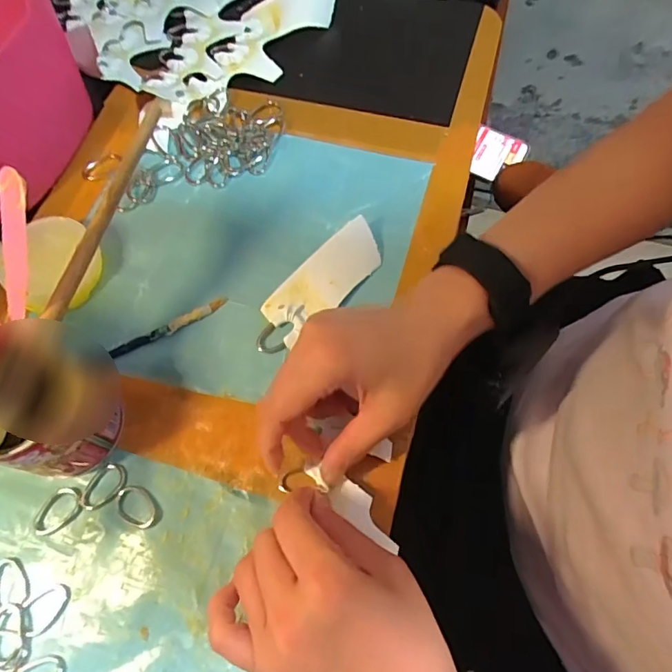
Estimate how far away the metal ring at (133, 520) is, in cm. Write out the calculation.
Endpoints: (117, 508), (161, 508)
Actual size ≈ 2.6 cm
Size in the image = 161 - 117 = 44 px
Focal length ≈ 490 px
Distance = focal length * actual size / size in the image = 490 * 2.6 / 44 = 29.0 cm
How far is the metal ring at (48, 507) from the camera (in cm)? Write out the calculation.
Endpoints: (36, 534), (81, 490)
Actual size ≈ 3.7 cm
Size in the image = sqrt((81 - 36)^2 + (534 - 490)^2) = 63 px
Distance = focal length * actual size / size in the image = 490 * 3.7 / 63 = 28.8 cm
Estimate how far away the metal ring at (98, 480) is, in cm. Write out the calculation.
Endpoints: (123, 465), (86, 510)
Actual size ≈ 3.5 cm
Size in the image = sqrt((123 - 86)^2 + (510 - 465)^2) = 58 px
Distance = focal length * actual size / size in the image = 490 * 3.5 / 58 = 29.6 cm
